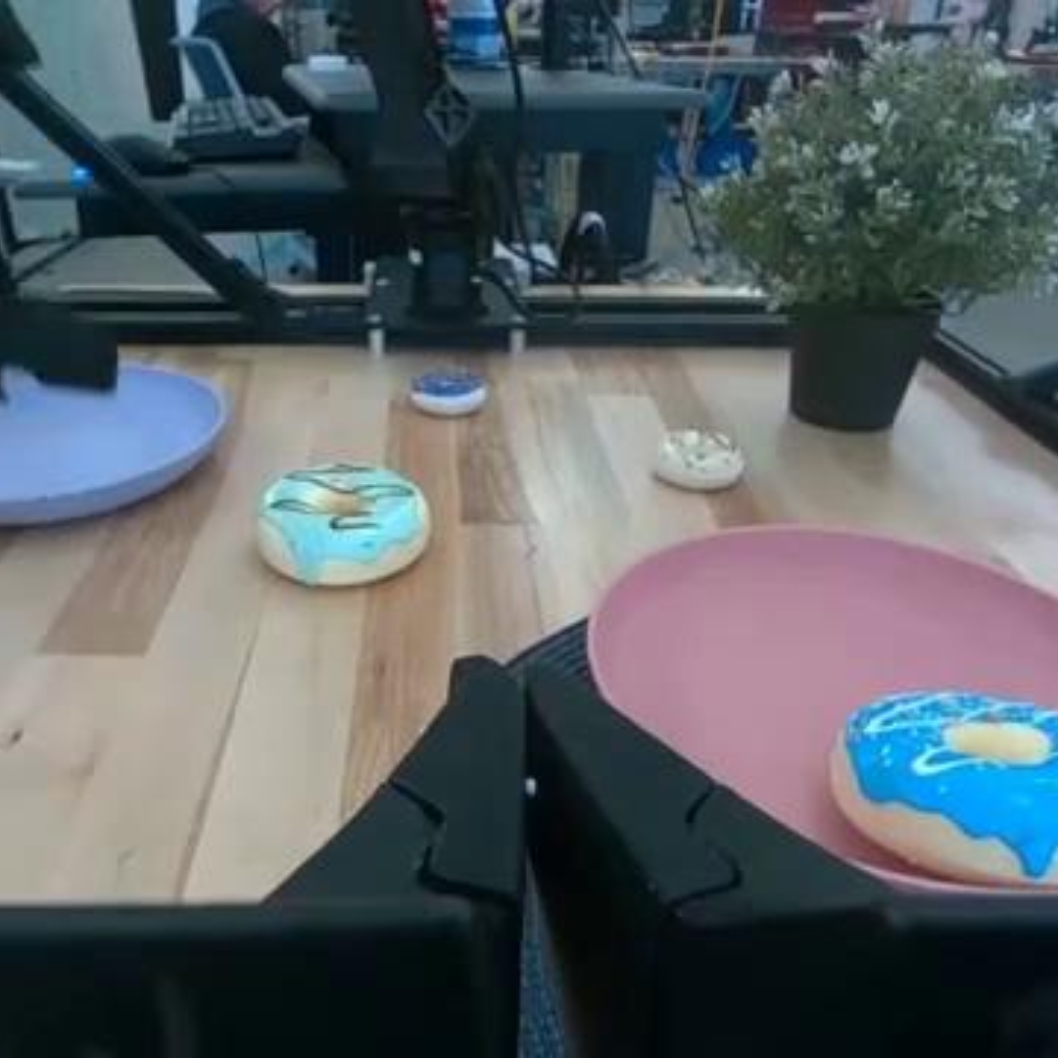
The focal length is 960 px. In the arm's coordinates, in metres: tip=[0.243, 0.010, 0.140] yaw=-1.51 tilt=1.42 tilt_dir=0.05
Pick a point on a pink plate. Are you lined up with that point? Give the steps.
Pink plate: pixel (765, 627)
Going straight down, the gripper lands: below the image
Offset right in the image ~ 0.130 m
Offset up in the image ~ 0.228 m
Image right, in the arm's axes = (cos(yaw), sin(yaw)) = (cos(-1.51), sin(-1.51)) = (0.061, -0.998)
Image up, in the arm's axes = (-sin(yaw), cos(yaw)) = (0.998, 0.061)
Move = offset right * image right + offset up * image up = 0.130 * (0.061, -0.998) + 0.228 * (0.998, 0.061) = (0.235, -0.116) m
New position = tip + move = (0.243, 0.010) + (0.235, -0.116) = (0.478, -0.106) m
Length of the move = sqrt(0.235**2 + (-0.116)**2) = 0.262 m
Lined up (within 0.02 m)? 0.262 >= 0.02, so no
